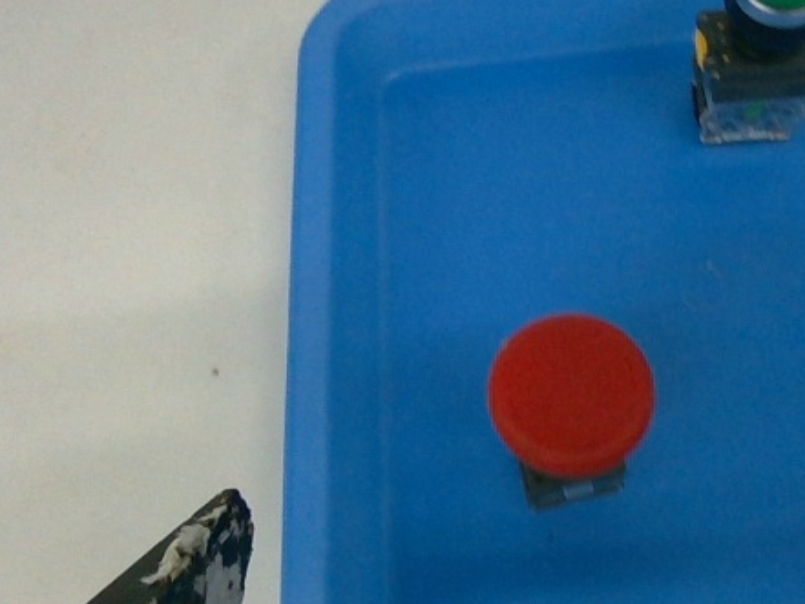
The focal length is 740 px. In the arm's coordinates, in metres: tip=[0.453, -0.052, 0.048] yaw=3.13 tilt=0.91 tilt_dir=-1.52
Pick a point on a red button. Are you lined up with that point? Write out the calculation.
Red button: at (570, 393)
Spot straight below the gripper: (567, 583)
Error right in the image ≈ 0.004 m
Error up in the image ≈ 0.036 m
Image right, in the arm's axes = (cos(yaw), sin(yaw)) = (cos(3.13), sin(3.13)) = (-1.000, 0.012)
Image up, in the arm's axes = (-sin(yaw), cos(yaw)) = (-0.012, -1.000)
Move = error right × image right + error up × image up = 0.004 × (-1.000, 0.012) + 0.036 × (-0.012, -1.000) = (-0.004, -0.036) m
New position = tip + move = (0.453, -0.052) + (-0.004, -0.036) = (0.449, -0.088) m
Distance to move = √((-0.004)² + (-0.036)²) = 0.036 m
Lined up (within 0.02 m)? 0.036 ≥ 0.02, so no
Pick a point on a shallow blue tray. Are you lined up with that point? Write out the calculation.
Shallow blue tray: at (334, 256)
Spot straight below the gripper: (567, 583)
Error right in the image ≈ -0.068 m
Error up in the image ≈ 0.101 m
Image right, in the arm's axes = (cos(yaw), sin(yaw)) = (cos(3.13), sin(3.13)) = (-1.000, 0.012)
Image up, in the arm's axes = (-sin(yaw), cos(yaw)) = (-0.012, -1.000)
Move = error right × image right + error up × image up = -0.068 × (-1.000, 0.012) + 0.101 × (-0.012, -1.000) = (0.067, -0.102) m
New position = tip + move = (0.453, -0.052) + (0.067, -0.102) = (0.520, -0.154) m
Distance to move = √(0.067² + (-0.102)²) = 0.122 m
Lined up (within 0.02 m)? 0.122 ≥ 0.02, so no
